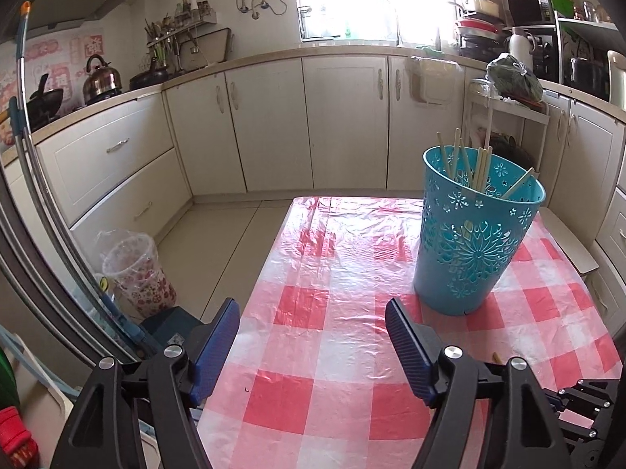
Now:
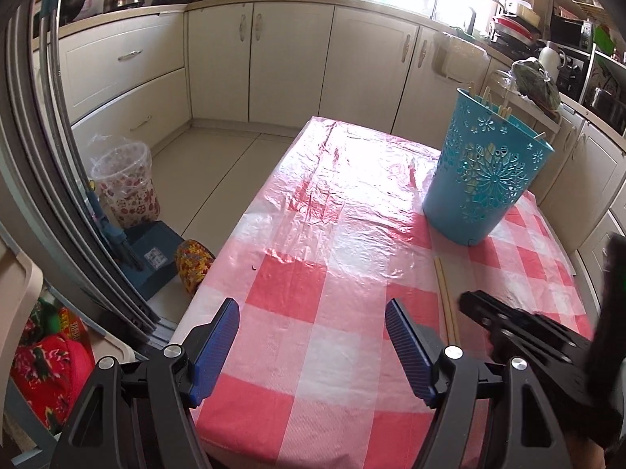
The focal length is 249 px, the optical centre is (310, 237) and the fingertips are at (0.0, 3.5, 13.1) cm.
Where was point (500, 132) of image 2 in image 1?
[475, 206]
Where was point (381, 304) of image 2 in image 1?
[367, 408]
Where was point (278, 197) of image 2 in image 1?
[263, 311]
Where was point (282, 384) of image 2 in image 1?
out of view
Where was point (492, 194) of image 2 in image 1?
[478, 269]
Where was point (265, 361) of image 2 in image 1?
[264, 468]
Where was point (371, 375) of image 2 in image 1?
out of view
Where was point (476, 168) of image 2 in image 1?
[456, 248]
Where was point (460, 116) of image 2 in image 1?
[430, 192]
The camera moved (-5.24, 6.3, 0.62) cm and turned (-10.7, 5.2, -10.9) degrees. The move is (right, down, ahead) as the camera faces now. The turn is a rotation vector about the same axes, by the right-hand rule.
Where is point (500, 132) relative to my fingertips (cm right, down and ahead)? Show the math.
In image 1: (475, 206)
Lens distortion: too large to triangulate
Estimated depth ≈ 15.8 cm
Right of the camera ≈ 16.8 cm
Down from the camera ≈ -9.3 cm
Offset = (right, down, depth) − fingertips = (16.8, -9.3, 15.8) − (0.0, 3.5, 13.1) = (16.8, -12.8, 2.7) cm
Is that point where the fingertips would close? no
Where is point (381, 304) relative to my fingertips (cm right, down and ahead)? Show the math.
In image 1: (367, 408)
Lens distortion: large, but it has little effect on this depth
With the camera's turn undone = (367, 408) rotated by (10.7, -5.2, 10.9) degrees = (314, 350)
Disparity in x = 314 − 381 = -67 px
Pixels from centre = 314 − 310 = 4 px
Depth = (focal length × move right − pixels from centre × move ahead) / disparity = (249 × (-5.24) − 4 × 0.62) / (-67) = (-1304.76 − 2.48) / (-67) = -1307.24 / (-67) = 19.5 cm
Right of the camera ≈ 5.8 cm
Down from the camera ≈ 5.6 cm
Offset = (right, down, depth) − fingertips = (5.8, 5.6, 19.5) − (0.0, 3.5, 13.1) = (5.8, 2.1, 6.4) cm
Is that point where the fingertips would close? no
